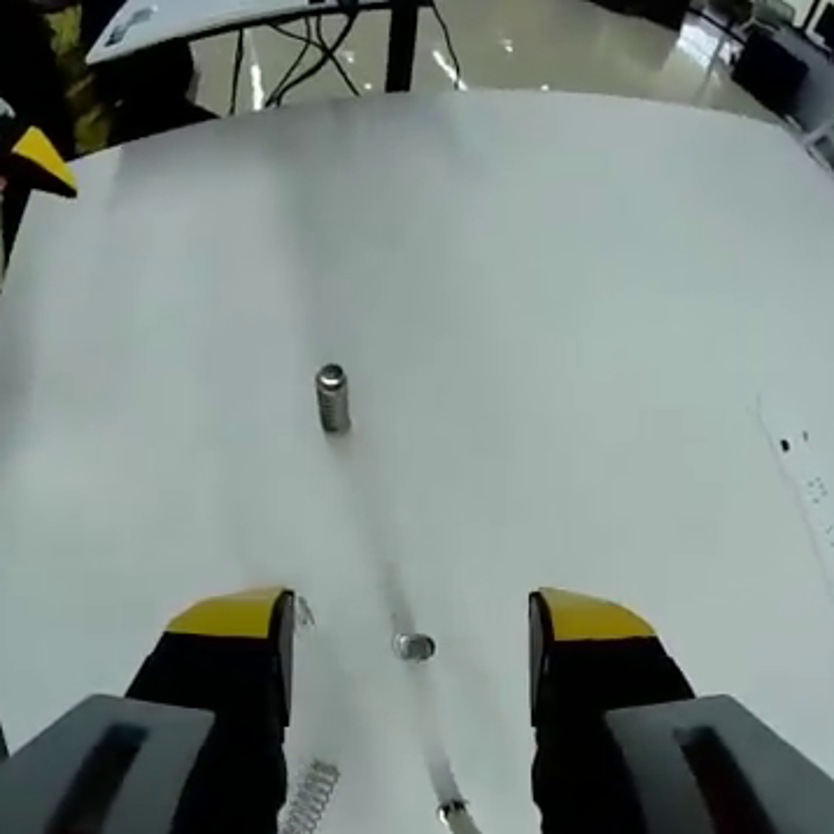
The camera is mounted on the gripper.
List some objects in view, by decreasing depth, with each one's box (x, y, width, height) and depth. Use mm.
1. small metal cylinder: [314, 363, 38, 70], 235 mm
2. small metal cylinder: [394, 634, 42, 28], 177 mm

